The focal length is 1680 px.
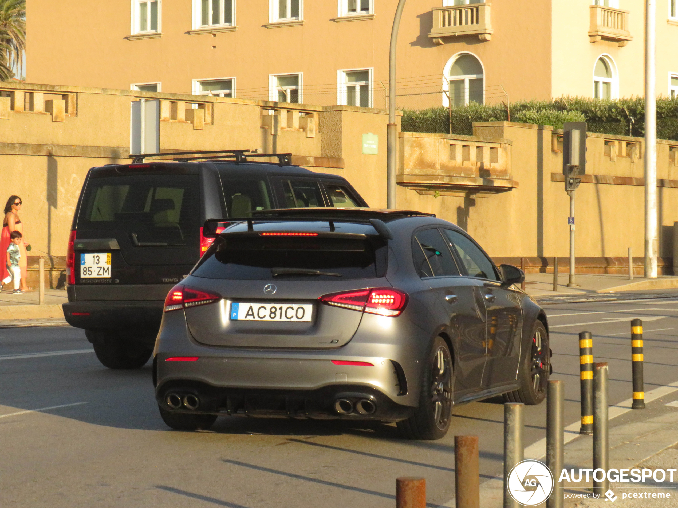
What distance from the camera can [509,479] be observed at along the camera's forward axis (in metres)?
6.89

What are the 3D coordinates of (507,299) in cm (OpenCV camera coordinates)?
(131, 36, 1314)

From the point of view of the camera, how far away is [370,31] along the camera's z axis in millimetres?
63790

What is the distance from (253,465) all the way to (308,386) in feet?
2.04

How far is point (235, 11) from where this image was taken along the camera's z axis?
219ft

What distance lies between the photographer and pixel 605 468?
28.8 ft

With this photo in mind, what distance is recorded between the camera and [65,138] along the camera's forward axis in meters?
36.1

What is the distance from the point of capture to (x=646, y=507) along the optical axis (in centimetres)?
830

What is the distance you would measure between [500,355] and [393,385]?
2447mm

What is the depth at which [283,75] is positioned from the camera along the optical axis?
217 ft

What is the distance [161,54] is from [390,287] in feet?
193

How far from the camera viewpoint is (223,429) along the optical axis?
11998mm

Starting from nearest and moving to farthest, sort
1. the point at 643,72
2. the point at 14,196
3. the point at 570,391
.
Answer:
the point at 570,391 < the point at 14,196 < the point at 643,72

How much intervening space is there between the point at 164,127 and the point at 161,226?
22.2m

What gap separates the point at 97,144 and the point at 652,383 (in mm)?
22396

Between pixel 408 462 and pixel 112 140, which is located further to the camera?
pixel 112 140

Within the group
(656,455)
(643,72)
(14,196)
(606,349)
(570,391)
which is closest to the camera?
(656,455)

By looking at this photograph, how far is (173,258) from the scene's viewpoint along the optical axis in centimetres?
1590

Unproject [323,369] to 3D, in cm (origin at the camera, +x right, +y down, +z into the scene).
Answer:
(-9, 71, 1032)

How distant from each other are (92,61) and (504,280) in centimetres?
5853

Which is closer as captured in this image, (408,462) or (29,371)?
(408,462)

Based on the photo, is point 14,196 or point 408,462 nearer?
point 408,462

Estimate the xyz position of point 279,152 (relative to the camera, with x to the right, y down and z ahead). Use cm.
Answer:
(-137, -236, 3908)
